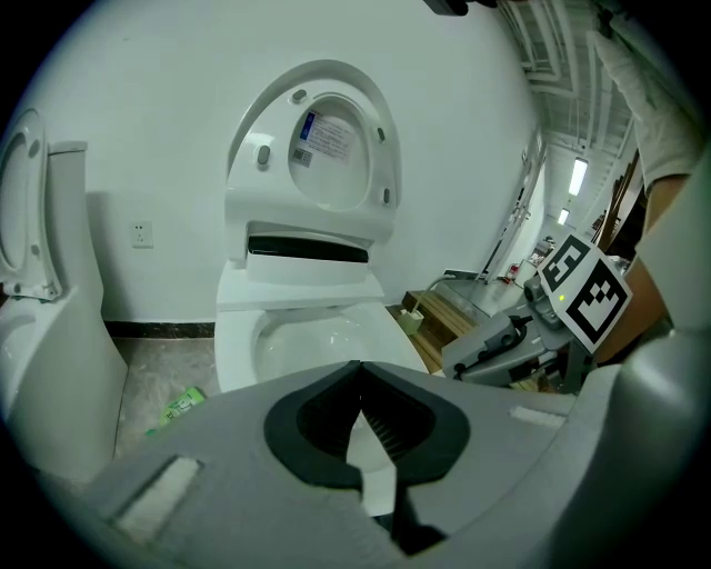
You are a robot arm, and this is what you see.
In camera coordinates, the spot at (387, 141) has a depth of 14.7 inches.
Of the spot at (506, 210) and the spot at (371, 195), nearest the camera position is the spot at (371, 195).
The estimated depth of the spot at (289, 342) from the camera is 16.1 inches.
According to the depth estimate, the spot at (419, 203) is 29.8 inches from the camera.
